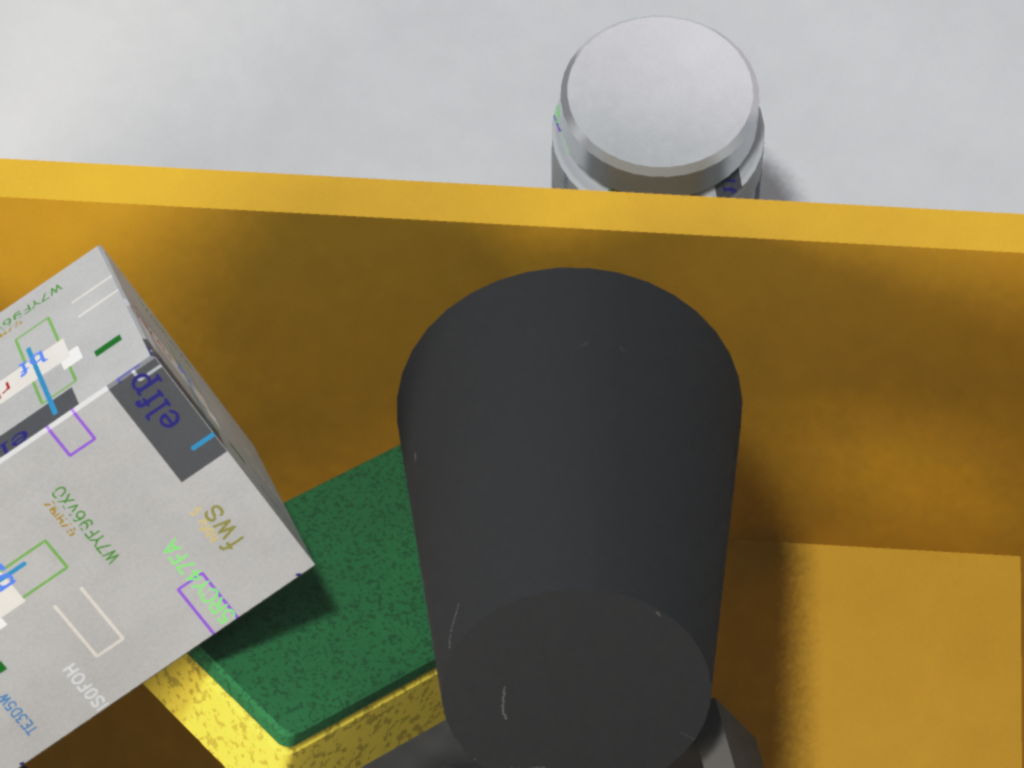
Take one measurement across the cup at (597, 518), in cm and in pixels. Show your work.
Real size ~ 7.9 cm
Edges: (413, 518), (730, 518)
Size in pixels = 730 - 413 = 317 px
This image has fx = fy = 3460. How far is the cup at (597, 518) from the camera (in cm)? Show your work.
Distance from the camera = focal length * real size / size in pixels = 3460 * 7.9 / 317 = 86.2 cm
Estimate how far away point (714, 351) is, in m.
0.89
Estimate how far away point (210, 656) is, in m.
0.89
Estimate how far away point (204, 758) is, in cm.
102.9
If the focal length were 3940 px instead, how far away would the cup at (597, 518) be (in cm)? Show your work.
Distance from the camera = focal length * real size / size in pixels = 3940 * 7.9 / 317 = 98.2 cm
